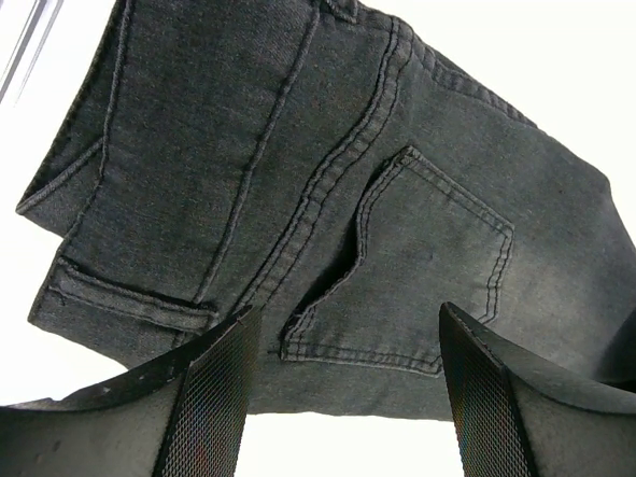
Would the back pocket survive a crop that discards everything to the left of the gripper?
yes
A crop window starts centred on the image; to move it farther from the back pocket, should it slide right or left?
left
